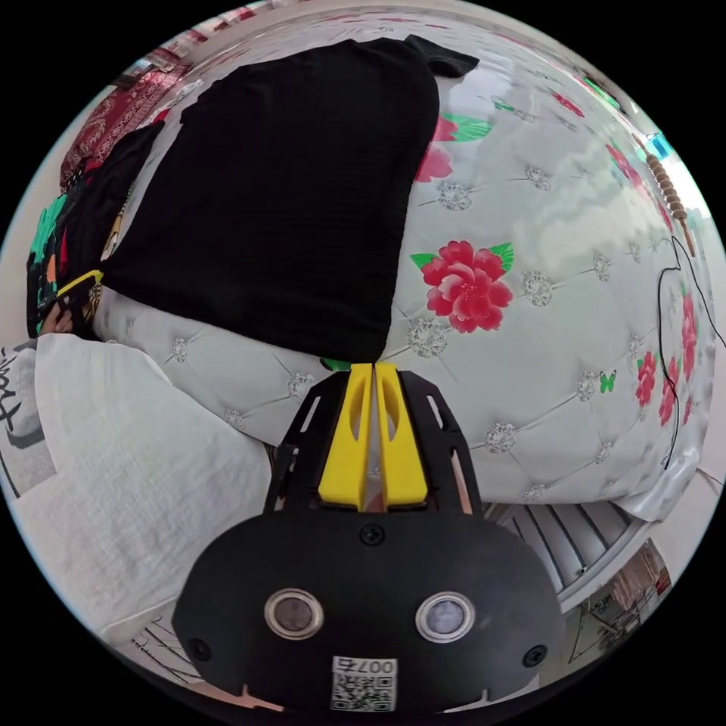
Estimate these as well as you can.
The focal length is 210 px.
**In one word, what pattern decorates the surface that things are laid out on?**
Floral

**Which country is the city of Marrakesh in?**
Marrakesh is in Morocco.

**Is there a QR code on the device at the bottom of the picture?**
Yes, there is one.

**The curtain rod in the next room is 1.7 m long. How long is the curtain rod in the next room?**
The curtain rod in the next room is 1.7 m long.

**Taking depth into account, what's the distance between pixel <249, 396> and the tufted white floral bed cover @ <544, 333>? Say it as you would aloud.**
thirty-eight centimetres

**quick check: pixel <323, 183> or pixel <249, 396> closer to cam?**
pixel <323, 183>

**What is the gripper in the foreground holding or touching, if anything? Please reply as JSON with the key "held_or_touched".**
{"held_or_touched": "black cloth"}

